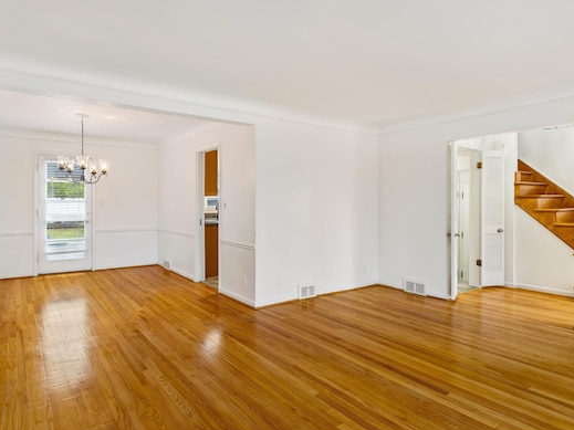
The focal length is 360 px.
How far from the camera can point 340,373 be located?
2916 millimetres

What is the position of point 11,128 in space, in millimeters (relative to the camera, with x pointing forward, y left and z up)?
(5974, 4687, 1468)

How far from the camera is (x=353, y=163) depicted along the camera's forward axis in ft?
18.6

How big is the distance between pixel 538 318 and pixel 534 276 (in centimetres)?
169

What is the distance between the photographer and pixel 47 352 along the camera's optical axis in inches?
126

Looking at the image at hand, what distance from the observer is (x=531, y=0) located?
89.0 inches

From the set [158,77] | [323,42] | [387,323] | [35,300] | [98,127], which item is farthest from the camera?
[98,127]

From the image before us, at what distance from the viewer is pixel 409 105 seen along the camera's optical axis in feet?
15.1

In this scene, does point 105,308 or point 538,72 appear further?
point 105,308

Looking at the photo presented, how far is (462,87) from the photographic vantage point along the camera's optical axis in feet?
12.8

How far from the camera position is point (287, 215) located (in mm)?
4918

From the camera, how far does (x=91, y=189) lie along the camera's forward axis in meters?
6.90

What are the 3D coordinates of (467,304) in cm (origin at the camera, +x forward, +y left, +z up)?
(493, -239, -119)

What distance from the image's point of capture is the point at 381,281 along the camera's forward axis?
19.6 ft

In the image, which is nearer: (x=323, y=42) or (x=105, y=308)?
(x=323, y=42)

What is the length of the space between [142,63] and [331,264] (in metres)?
3.66

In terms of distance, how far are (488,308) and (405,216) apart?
166 cm

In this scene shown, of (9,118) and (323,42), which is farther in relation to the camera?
(9,118)

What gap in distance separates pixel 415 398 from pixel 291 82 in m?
2.96

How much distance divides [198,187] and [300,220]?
201 centimetres

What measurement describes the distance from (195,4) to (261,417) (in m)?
2.63

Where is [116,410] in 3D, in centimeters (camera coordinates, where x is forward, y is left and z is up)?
(234, 111, -127)

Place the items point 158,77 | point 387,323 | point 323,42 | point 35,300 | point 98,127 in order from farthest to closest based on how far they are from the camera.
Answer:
1. point 98,127
2. point 35,300
3. point 387,323
4. point 158,77
5. point 323,42
